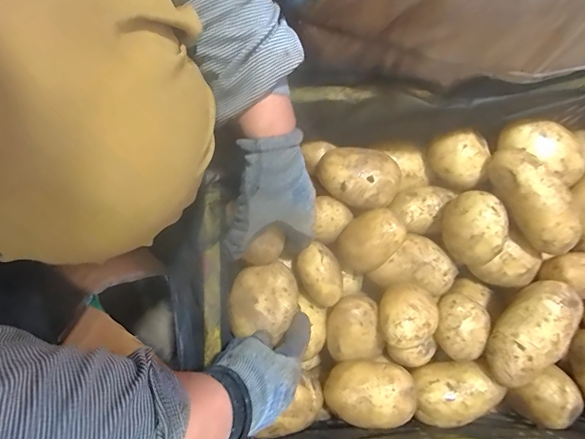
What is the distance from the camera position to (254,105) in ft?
1.029

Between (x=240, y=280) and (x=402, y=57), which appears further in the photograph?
(x=240, y=280)

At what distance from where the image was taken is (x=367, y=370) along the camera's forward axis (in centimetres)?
43.0

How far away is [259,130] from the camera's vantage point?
0.321 metres

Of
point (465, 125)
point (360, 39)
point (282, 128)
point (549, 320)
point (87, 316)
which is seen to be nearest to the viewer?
point (87, 316)

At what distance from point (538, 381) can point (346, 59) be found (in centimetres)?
39.8

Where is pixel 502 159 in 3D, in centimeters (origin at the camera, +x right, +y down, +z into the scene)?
(23.4, -6.7, 46.6)

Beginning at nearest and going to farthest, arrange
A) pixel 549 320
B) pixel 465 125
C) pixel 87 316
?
pixel 87 316
pixel 549 320
pixel 465 125

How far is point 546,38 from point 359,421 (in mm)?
408

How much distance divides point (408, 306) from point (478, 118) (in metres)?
0.237

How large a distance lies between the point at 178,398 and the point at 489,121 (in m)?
0.453

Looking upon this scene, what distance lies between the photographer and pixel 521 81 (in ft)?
1.353

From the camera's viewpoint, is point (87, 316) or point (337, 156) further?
point (337, 156)

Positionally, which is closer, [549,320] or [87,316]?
[87,316]

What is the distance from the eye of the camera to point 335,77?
1.406ft

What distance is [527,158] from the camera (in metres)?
0.457

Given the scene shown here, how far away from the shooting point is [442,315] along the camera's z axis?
1.514 ft

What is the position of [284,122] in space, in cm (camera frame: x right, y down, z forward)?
(-0.7, -7.9, 32.4)

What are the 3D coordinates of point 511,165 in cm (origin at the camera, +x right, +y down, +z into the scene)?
(24.1, -6.0, 45.8)

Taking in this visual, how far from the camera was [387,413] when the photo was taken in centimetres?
41.8

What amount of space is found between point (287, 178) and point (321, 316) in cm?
21.9

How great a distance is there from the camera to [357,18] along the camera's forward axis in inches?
14.32

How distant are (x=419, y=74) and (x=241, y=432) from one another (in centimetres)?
36.8
